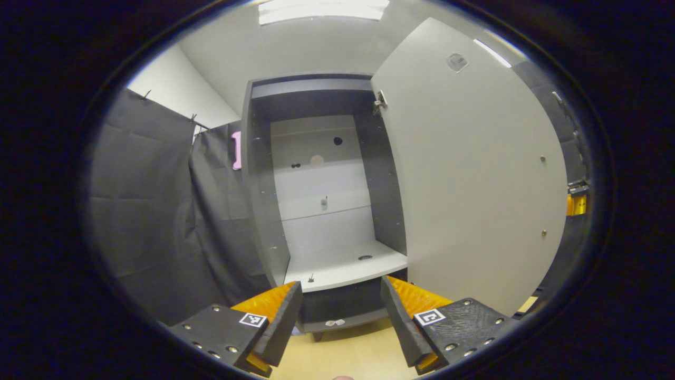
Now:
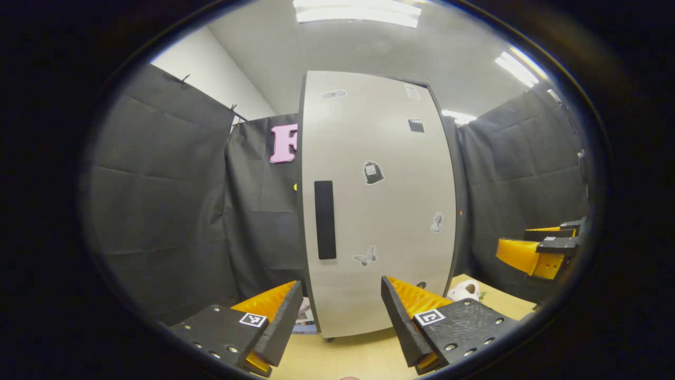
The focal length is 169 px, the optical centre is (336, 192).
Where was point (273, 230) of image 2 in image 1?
[245, 237]
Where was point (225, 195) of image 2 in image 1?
[195, 207]
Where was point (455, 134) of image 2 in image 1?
hidden
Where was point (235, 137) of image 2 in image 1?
[197, 147]
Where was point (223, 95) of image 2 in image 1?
[184, 106]
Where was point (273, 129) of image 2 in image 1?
[233, 135]
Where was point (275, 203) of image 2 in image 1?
[242, 210]
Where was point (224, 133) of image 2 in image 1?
[187, 145]
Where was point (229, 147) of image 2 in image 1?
[193, 158]
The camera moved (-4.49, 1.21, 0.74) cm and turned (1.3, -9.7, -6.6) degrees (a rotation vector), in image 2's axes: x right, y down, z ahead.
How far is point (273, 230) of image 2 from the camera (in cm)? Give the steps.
Same point in image 1: (245, 237)
Lens distortion: too large to triangulate
Depth by eye ~ 95.3 cm
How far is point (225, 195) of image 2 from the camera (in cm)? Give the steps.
Same point in image 1: (195, 207)
Lens distortion: too large to triangulate
Depth by eye ~ 97.0 cm
